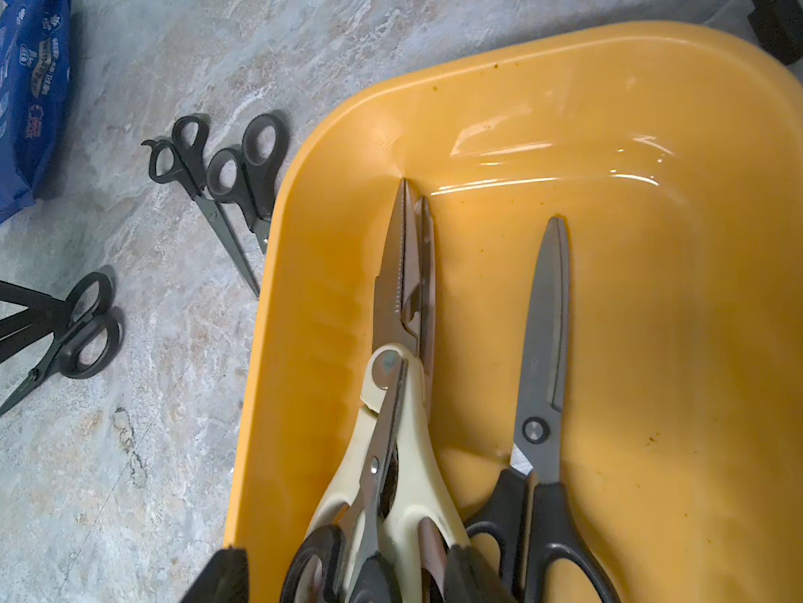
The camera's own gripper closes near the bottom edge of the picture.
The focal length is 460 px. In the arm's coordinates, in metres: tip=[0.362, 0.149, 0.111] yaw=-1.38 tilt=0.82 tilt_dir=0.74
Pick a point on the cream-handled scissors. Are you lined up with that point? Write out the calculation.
Cream-handled scissors: at (407, 473)
Spot straight below the gripper: (442, 512)
Gap right in the picture: about -0.012 m
Gap up in the picture: about 0.011 m
Picture right, in the arm's axes = (cos(yaw), sin(yaw)) = (cos(-1.38), sin(-1.38)) = (0.190, -0.982)
Picture up, in the arm's axes = (-sin(yaw), cos(yaw)) = (0.982, 0.190)
Move = gap right * picture right + gap up * picture up = -0.012 * (0.190, -0.982) + 0.011 * (0.982, 0.190) = (0.009, 0.014) m
Target = tip + move = (0.362, 0.149) + (0.009, 0.014) = (0.371, 0.163) m
Distance to move = sqrt(0.009^2 + 0.014^2) = 0.017 m
Lined up (within 0.02 m)? 0.017 < 0.02, so yes
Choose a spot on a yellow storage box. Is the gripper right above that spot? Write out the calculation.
Yellow storage box: at (717, 335)
Spot straight below the gripper: (442, 512)
Gap right in the picture: about 0.087 m
Gap up in the picture: about 0.055 m
Picture right, in the arm's axes = (cos(yaw), sin(yaw)) = (cos(-1.38), sin(-1.38)) = (0.190, -0.982)
Picture up, in the arm's axes = (-sin(yaw), cos(yaw)) = (0.982, 0.190)
Move = gap right * picture right + gap up * picture up = 0.087 * (0.190, -0.982) + 0.055 * (0.982, 0.190) = (0.071, -0.075) m
Target = tip + move = (0.362, 0.149) + (0.071, -0.075) = (0.433, 0.074) m
Distance to move = sqrt(0.071^2 + (-0.075)^2) = 0.103 m
Lined up (within 0.02 m)? 0.103 >= 0.02, so no
